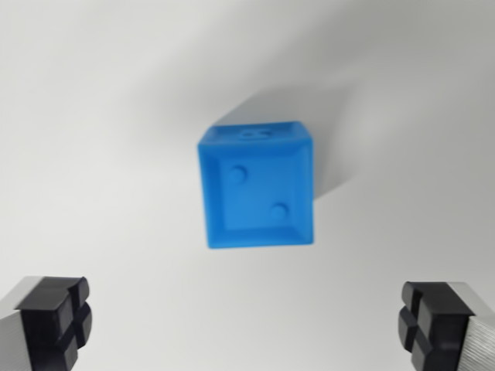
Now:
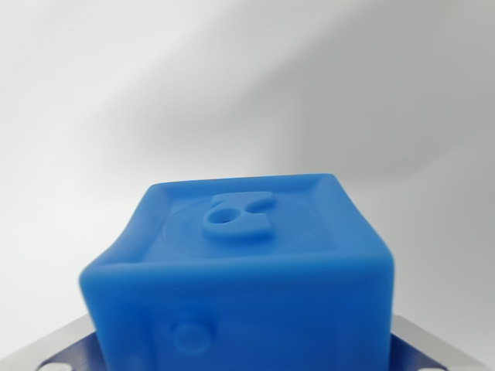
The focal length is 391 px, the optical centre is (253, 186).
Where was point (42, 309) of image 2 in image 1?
[79, 263]
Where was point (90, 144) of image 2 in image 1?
[121, 124]
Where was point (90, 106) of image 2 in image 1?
[120, 93]
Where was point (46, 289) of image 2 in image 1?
[82, 245]
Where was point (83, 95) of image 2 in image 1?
[115, 84]
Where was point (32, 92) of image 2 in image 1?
[74, 81]
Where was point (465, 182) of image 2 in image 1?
[426, 154]
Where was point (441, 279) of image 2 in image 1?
[409, 235]
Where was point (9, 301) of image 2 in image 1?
[52, 256]
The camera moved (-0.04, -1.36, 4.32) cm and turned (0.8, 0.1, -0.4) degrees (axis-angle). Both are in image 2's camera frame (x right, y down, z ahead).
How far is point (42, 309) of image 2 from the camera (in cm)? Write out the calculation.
Same point in image 1: (79, 263)
Lens distortion: small
Corrected for the turn = (79, 263) rotated by (-0.8, -0.1, 0.4) degrees = (77, 268)
Parallax in y = 268 - 309 = -41 px
Pixels from centre = 268 - 186 = 82 px
Depth = (focal length × move down - pixels from centre × move ahead) / parallax = (391 × (-1.36) - 82 × 4.32) / (-41) = (-531.76 - 354.24) / (-41) = -886 / (-41) = 21.6 cm
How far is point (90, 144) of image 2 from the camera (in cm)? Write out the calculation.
Same point in image 1: (121, 124)
Lens distortion: small
Corrected for the turn = (121, 124) rotated by (-0.8, -0.1, 0.4) degrees = (121, 129)
Parallax in x = 121 - 90 = 31 px
Pixels from centre = 121 - 253 = -132 px
Depth = (focal length × move right - pixels from centre × move ahead) / parallax = (391 × (-0.04) - (-132) × 4.32) / 31 = (-15.64 - (-570.24)) / 31 = 554.6 / 31 = 17.9 cm
